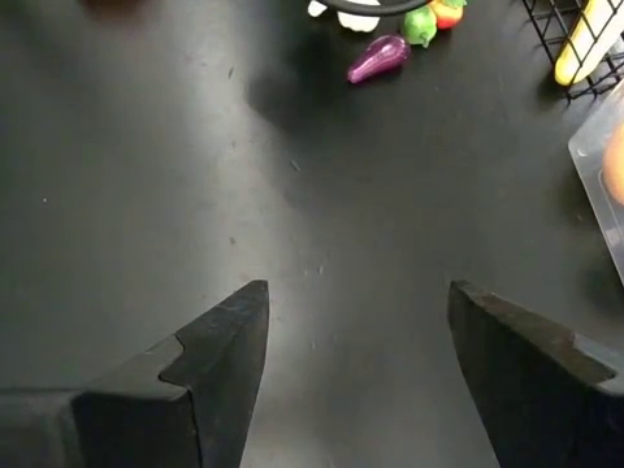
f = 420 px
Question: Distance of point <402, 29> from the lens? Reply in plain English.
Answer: Point <402, 29> appears at a camera distance of 360 millimeters.

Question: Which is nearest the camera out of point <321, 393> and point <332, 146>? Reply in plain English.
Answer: Comparing point <321, 393> and point <332, 146>, the smaller distance from the camera belongs to point <321, 393>.

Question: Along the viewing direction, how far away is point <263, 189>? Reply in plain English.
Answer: Looking through the camera, point <263, 189> is about 330 millimeters away.

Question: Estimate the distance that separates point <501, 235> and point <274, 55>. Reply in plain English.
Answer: Point <501, 235> and point <274, 55> sit about 241 millimeters from each other.

